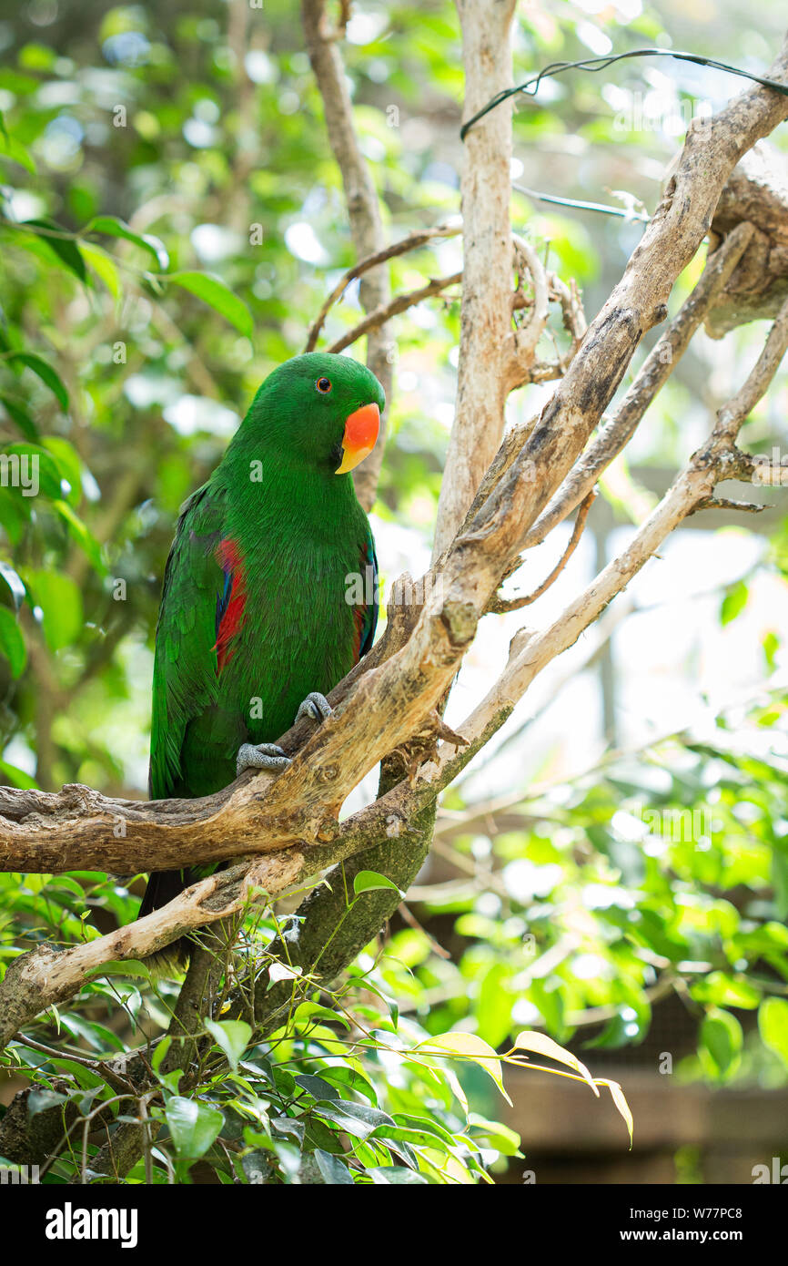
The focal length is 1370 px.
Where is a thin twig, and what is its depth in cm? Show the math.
Position in the image: (373, 263)
Opposite edges: (304, 344), (458, 220)
Size in the image = √((458 − 304)² + (344 − 220)²) = 198 px
Physical size ≈ 11.1 cm
Distance = focal length × physical size ÷ size in the image = 1370 × 11.1 ÷ 198 = 76.8 cm
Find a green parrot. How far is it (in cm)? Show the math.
Position in the image: (266, 585)
Opposite edges: (165, 954), (337, 357)
Size in the image = √((337 − 165)² + (954 − 357)²) = 621 px
Physical size ≈ 32.9 cm
Distance = focal length × physical size ÷ size in the image = 1370 × 32.9 ÷ 621 = 72.6 cm
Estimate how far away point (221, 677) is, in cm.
72.3
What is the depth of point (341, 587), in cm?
72.8
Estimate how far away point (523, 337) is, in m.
0.70
